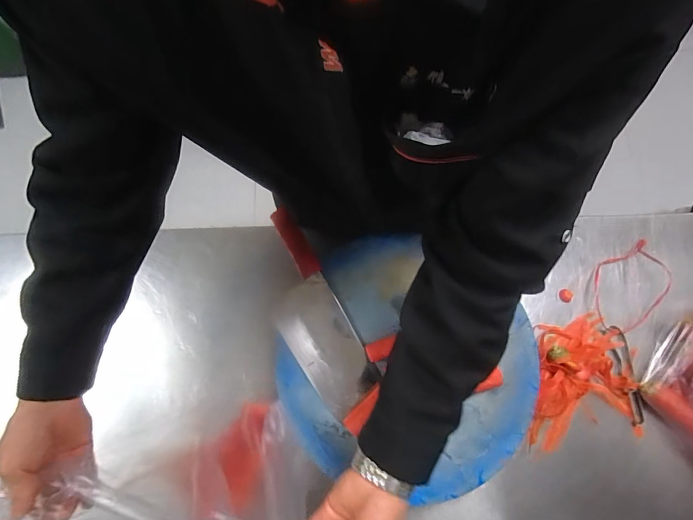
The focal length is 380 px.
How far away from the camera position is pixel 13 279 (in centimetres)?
70.6

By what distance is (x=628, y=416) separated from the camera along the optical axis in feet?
2.076

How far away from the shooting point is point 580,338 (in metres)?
0.660

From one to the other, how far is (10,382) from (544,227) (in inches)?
35.13

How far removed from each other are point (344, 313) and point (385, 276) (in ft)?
0.299

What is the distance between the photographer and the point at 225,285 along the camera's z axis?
693 mm

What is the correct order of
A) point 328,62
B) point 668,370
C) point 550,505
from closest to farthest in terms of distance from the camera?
point 328,62
point 668,370
point 550,505

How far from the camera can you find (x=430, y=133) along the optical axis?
0.320 meters

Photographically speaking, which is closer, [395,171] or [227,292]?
[395,171]

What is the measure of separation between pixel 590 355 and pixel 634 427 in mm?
134

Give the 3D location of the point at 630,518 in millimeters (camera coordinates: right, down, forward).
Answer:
(481, 438, 644)

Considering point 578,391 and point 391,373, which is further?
point 578,391

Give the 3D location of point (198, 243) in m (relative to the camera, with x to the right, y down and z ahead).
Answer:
(-0.273, -0.030, 0.700)

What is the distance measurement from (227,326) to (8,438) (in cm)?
32.7

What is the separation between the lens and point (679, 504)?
0.640 m

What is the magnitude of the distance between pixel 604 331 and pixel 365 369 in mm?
432

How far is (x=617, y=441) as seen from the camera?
26.40 inches

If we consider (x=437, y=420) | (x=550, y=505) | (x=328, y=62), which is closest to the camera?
(x=328, y=62)

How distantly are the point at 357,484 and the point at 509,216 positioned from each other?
0.961 ft

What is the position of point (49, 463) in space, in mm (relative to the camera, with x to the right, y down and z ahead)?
(-310, 212, 396)

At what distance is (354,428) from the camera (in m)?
0.544

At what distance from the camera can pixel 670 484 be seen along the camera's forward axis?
0.650m

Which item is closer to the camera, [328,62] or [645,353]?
[328,62]
